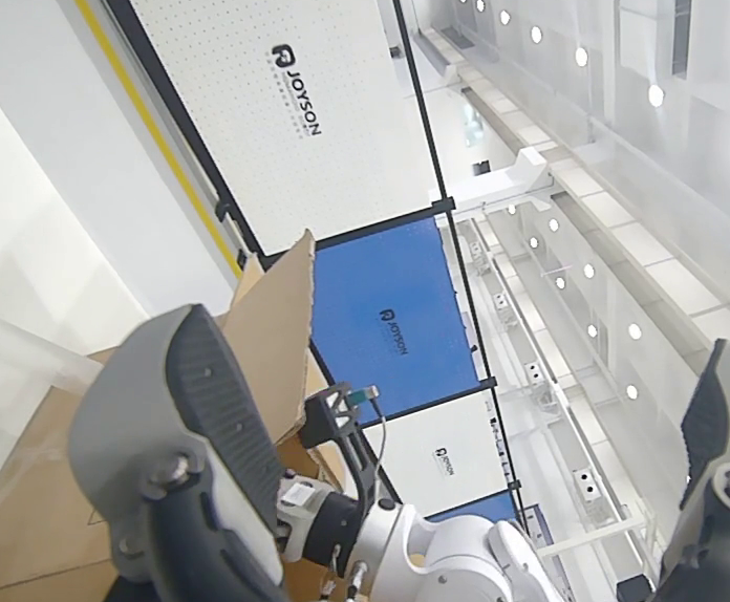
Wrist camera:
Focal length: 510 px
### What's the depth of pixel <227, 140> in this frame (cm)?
247.2 centimetres or so.

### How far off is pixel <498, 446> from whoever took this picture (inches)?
155.1 inches, roughly.

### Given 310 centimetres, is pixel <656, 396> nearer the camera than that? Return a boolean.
False

